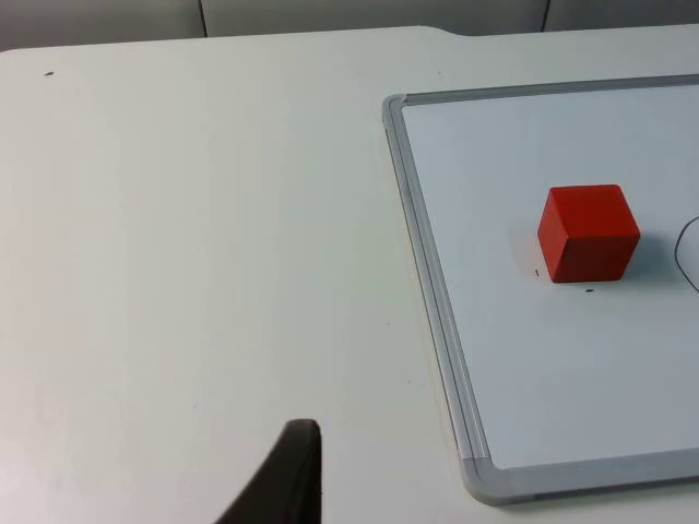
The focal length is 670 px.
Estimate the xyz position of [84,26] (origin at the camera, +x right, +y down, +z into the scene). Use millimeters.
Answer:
(-298, -275, 751)

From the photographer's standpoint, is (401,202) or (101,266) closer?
(101,266)

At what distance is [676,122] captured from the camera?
0.610 meters

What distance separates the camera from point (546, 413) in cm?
41.9

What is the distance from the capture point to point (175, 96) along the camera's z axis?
0.650 meters

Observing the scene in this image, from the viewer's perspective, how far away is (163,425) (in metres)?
0.419

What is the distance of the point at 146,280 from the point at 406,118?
10.96 inches

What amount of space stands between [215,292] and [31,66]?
1.226 ft

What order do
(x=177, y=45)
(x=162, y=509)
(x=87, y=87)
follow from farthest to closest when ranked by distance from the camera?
(x=177, y=45), (x=87, y=87), (x=162, y=509)

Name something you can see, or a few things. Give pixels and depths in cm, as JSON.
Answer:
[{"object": "red cube", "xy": [589, 231], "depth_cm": 44.5}]

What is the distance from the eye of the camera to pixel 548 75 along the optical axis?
67.2cm

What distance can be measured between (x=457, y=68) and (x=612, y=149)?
18.5 centimetres

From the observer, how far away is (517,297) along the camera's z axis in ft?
1.568

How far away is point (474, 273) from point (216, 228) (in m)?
0.205

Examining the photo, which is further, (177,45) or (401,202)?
(177,45)

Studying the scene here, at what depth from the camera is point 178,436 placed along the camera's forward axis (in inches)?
16.30

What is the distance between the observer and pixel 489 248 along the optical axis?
50.9 centimetres

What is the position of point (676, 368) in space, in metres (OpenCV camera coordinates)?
(0.210, 0.061, 0.439)
